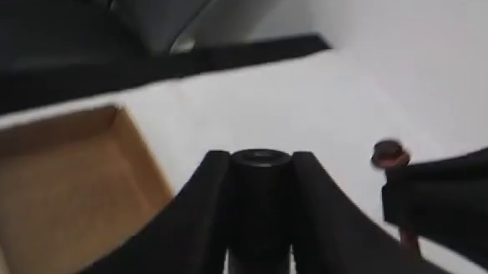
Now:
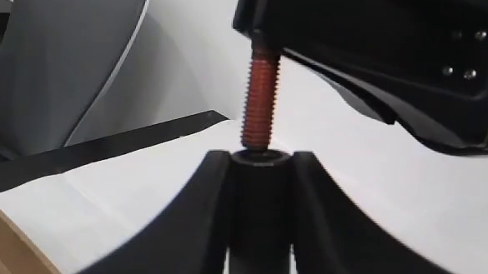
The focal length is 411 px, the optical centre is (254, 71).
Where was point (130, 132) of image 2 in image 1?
[239, 45]
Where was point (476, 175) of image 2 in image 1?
out of view
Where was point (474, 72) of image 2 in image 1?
out of view
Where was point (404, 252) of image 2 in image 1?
on the gripper
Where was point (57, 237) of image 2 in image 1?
[172, 145]
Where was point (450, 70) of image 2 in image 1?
out of view
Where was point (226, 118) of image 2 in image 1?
[330, 45]
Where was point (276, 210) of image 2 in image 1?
moved
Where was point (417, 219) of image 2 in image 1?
out of view
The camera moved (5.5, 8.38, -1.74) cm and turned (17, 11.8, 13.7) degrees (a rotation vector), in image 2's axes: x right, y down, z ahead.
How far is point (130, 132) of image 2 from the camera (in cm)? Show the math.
In image 1: (239, 45)
Lens distortion: small
Without the rotation = (239, 45) rotated by (-17, -11.8, -13.7) degrees = (160, 184)
Shift in y = 184 - 132 = 52 px
Pixels from centre = 184 - 71 = 113 px
Depth = (focal length × move down - pixels from centre × move ahead) / shift = (411 × 8.38 - 113 × (-1.74)) / 52 = (3444.18 - (-196.62)) / 52 = 3640.8 / 52 = 70.0 cm
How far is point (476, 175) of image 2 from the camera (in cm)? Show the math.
In image 1: out of view, so can't triangulate
Depth ≈ 61.4 cm
